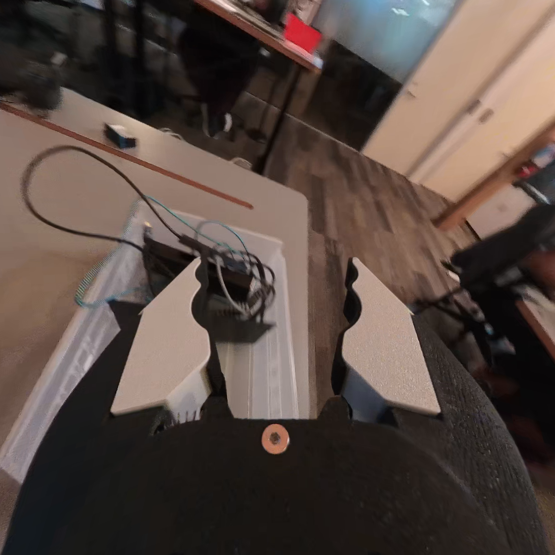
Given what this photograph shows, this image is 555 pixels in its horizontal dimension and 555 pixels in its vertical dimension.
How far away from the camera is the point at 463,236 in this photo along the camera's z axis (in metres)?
3.29

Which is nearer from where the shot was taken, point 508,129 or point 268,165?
point 268,165

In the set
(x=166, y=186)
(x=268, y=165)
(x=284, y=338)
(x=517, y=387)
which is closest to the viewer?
(x=284, y=338)

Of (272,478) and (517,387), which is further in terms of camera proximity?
(517,387)

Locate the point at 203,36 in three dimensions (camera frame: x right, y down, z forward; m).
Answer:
(-0.464, -1.501, 1.450)

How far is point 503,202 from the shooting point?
331.5cm

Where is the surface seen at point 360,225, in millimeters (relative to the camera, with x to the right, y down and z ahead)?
(814, -512, 2297)

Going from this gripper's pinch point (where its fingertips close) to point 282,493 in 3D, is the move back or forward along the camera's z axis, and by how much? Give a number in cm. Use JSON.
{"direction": "back", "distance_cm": 11.1}

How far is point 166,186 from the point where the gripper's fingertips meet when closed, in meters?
0.46

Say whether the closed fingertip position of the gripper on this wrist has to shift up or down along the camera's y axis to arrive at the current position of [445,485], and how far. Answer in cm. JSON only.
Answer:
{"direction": "down", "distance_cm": 5.2}

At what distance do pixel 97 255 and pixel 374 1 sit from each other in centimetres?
395.7

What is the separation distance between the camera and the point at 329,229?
2030mm

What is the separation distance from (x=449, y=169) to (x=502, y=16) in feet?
5.59

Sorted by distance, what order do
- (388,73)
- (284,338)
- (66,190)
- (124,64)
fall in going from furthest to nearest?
(388,73) > (124,64) > (66,190) > (284,338)

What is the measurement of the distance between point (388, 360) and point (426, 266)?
268.3cm

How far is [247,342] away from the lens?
357 millimetres

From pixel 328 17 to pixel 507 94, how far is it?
2.49 meters

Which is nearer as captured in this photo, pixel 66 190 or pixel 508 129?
pixel 66 190

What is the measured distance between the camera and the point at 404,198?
331.6 cm

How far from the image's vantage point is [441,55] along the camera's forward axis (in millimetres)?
2808

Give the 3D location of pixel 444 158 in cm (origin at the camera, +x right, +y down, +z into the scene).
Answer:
(262.4, -186.5, 366.0)

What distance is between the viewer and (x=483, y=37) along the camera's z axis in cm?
267.3

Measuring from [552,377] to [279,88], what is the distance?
4032 mm

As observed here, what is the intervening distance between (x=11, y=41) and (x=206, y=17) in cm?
167.4

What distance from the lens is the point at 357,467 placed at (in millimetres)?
46

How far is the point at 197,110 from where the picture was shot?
7.572 feet

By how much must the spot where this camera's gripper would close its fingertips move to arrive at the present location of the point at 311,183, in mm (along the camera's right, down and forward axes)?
(348, -954, 2256)
